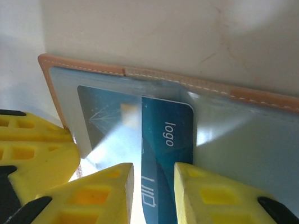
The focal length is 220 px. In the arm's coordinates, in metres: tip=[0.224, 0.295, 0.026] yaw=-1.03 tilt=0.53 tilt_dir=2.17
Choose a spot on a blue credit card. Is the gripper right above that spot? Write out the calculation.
Blue credit card: at (167, 129)
Going straight down, the gripper lands at: (159, 167)
Gap right in the image ≈ 0.002 m
Gap up in the image ≈ 0.020 m
Image right, in the arm's axes = (cos(yaw), sin(yaw)) = (cos(-1.03), sin(-1.03)) = (0.515, -0.857)
Image up, in the arm's axes = (-sin(yaw), cos(yaw)) = (0.857, 0.515)
Move = gap right × image right + gap up × image up = 0.002 × (0.515, -0.857) + 0.020 × (0.857, 0.515) = (0.018, 0.009) m
Target = tip + move = (0.224, 0.295) + (0.018, 0.009) = (0.242, 0.304) m
Length of the move = √(0.018² + 0.009²) = 0.02012 m
Lined up (within 0.02 m)? 0.02012 ≥ 0.02, so no
